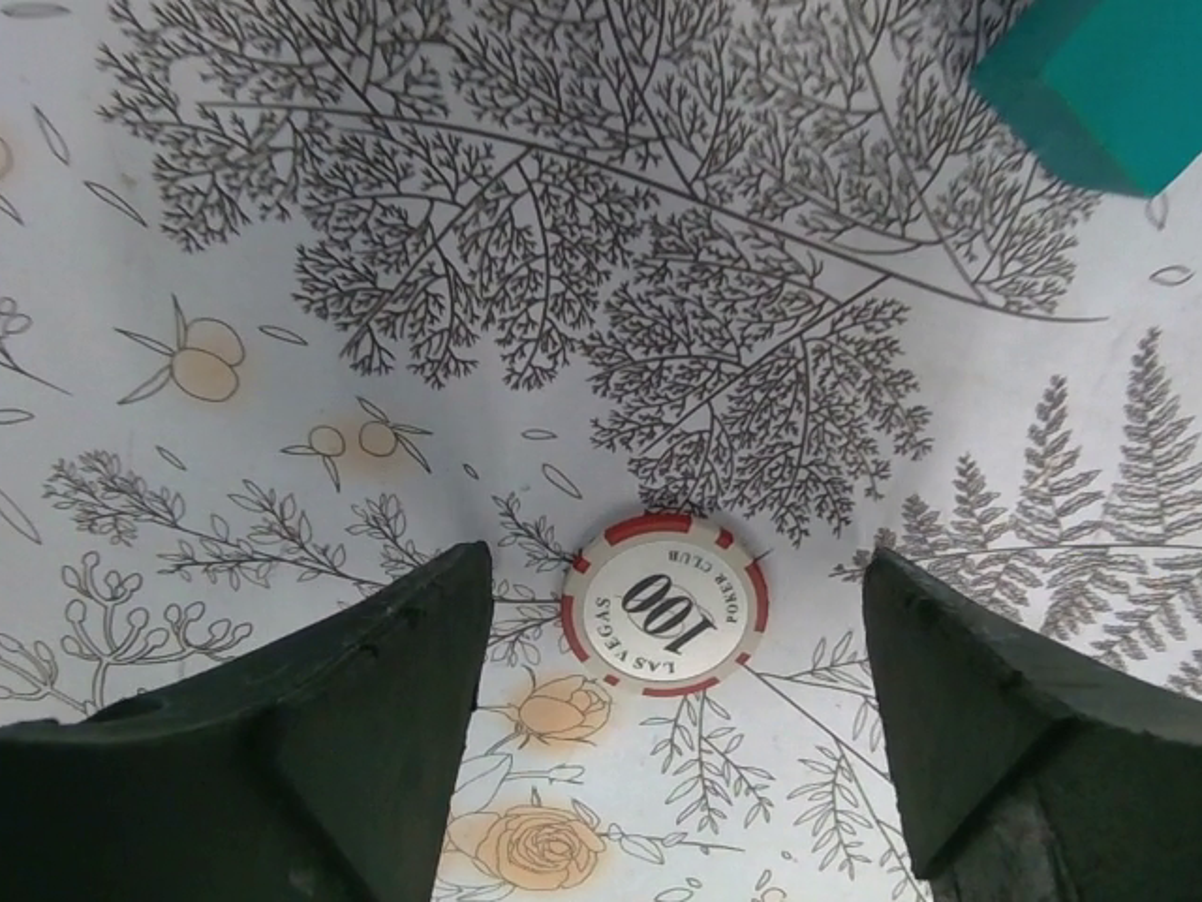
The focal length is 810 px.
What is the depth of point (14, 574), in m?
0.151
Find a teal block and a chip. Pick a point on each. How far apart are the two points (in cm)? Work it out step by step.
Teal block: pixel (1118, 79), depth ≈ 10.2 cm
Chip: pixel (663, 592), depth ≈ 15.8 cm
Offset across the image ≈ 9.5 cm
Depth offset = 15.8 − 10.2 = 5.6 cm
Distance = √(offset across the image² + depth offset²) = √(9.5² + 5.6²) = 11.0 cm
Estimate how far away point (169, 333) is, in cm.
13.4
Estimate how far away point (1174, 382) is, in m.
0.145
